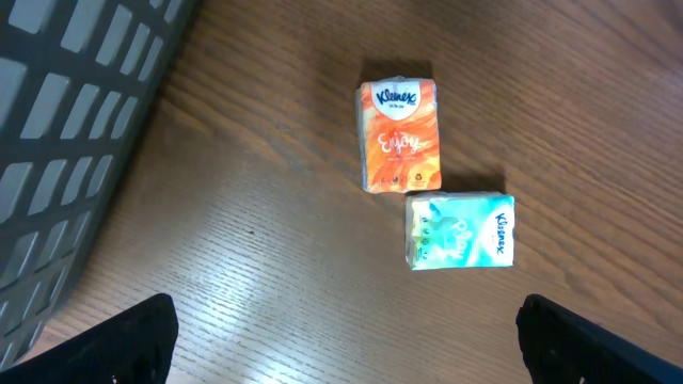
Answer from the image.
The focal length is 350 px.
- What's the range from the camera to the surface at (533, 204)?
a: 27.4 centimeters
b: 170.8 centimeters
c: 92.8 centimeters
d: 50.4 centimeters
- a
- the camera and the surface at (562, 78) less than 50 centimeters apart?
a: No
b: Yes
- b
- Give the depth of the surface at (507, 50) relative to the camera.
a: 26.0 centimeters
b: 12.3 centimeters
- a
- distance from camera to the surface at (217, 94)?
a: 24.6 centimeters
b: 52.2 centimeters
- a
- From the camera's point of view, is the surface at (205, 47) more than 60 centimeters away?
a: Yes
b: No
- b
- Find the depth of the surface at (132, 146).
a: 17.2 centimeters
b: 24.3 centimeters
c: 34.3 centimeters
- b
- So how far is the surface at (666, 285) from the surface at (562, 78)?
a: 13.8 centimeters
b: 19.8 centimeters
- b
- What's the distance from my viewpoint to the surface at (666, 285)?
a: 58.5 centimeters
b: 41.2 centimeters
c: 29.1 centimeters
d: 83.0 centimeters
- c
